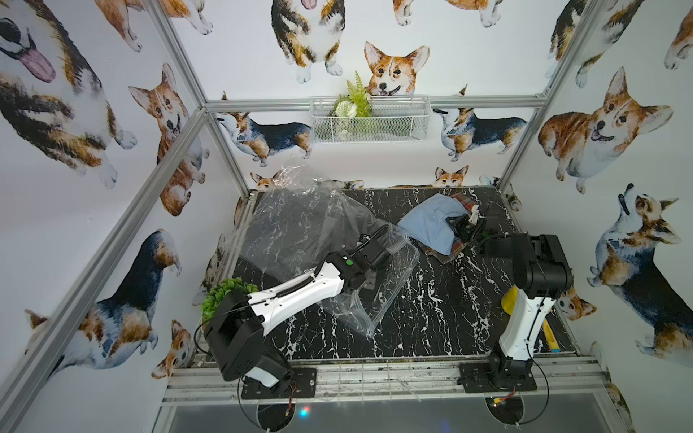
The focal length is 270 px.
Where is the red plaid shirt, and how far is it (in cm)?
(468, 205), 114.1 cm
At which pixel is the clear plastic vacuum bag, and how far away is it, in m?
(305, 217), 1.148 m
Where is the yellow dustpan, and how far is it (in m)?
(549, 337), 0.816 m
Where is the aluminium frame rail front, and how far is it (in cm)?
(582, 377), 77.7 cm
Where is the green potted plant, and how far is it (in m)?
(236, 284), 0.759 m
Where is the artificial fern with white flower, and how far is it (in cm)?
(351, 109), 83.0 cm
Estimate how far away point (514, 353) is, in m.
0.64
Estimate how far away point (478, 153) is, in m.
1.14
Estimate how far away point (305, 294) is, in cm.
49.6
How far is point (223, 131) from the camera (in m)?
1.03
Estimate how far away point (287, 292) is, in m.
0.48
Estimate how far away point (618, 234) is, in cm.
72.3
